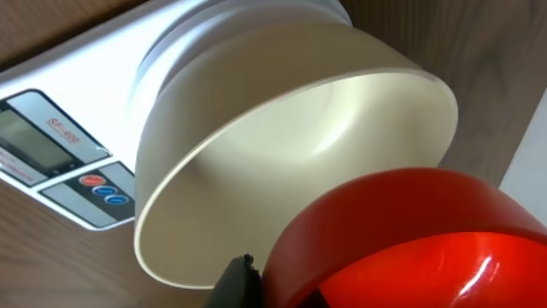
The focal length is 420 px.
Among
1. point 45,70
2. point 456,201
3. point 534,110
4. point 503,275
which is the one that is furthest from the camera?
point 534,110

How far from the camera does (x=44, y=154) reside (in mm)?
233

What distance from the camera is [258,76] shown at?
0.15 metres

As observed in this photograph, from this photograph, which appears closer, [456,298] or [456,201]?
[456,201]

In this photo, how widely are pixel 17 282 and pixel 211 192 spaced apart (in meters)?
0.22

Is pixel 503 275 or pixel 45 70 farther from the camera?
pixel 45 70

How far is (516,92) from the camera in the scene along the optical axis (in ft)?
1.49

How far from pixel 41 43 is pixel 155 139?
86 mm

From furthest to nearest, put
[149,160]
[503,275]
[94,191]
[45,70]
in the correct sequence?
[94,191], [45,70], [149,160], [503,275]

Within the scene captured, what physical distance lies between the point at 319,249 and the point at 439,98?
139 mm

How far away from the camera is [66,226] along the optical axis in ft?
1.05

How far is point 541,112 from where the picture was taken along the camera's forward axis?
1.695 ft

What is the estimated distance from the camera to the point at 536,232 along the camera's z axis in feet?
0.24

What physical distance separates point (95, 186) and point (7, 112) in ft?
0.27

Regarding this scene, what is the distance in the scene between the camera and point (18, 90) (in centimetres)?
19.3

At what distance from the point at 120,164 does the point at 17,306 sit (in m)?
0.23

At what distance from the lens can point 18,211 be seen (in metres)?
0.29

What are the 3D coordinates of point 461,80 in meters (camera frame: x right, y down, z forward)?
(0.175, -0.069, 0.387)

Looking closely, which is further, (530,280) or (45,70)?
(45,70)

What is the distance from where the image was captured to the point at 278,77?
0.485 ft

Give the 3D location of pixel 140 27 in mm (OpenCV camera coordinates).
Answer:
(-62, -59, 191)

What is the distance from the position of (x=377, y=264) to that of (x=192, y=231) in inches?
6.19

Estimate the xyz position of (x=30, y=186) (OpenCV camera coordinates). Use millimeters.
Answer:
(-147, 19, 251)
